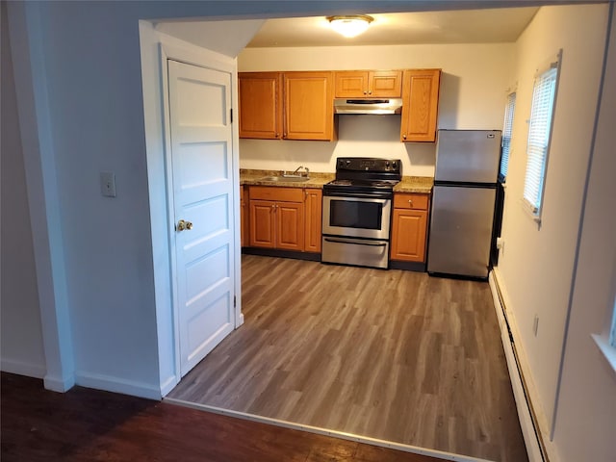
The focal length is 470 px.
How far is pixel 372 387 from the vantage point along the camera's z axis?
8.80 feet

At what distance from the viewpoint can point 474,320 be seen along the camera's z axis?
3.66 meters

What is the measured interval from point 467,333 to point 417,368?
709mm

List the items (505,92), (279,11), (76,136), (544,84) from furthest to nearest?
(505,92), (544,84), (76,136), (279,11)

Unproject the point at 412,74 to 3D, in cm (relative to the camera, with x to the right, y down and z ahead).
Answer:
(106, -159, 475)

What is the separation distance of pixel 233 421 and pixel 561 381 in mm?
1537

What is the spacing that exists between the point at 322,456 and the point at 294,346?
3.59 feet

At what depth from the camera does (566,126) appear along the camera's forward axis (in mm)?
2277

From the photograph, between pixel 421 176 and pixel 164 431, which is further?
pixel 421 176

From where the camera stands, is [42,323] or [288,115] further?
[288,115]

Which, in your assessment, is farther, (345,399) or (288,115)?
(288,115)

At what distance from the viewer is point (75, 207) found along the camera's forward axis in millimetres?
2438

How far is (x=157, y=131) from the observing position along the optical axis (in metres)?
2.33

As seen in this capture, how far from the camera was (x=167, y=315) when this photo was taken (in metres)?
2.55

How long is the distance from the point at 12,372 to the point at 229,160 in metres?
1.82

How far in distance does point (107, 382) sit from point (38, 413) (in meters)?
0.35

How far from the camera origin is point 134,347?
2.52 meters

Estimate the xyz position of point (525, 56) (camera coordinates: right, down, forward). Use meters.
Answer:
(1.84, -1.48, 3.94)

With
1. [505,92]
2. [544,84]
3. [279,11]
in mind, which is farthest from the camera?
[505,92]

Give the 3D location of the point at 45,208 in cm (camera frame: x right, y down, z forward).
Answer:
(-135, -12, 240)

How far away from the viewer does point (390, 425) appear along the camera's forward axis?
2.34 metres

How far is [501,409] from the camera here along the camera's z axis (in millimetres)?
2477

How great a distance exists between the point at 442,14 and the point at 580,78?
1.86 meters
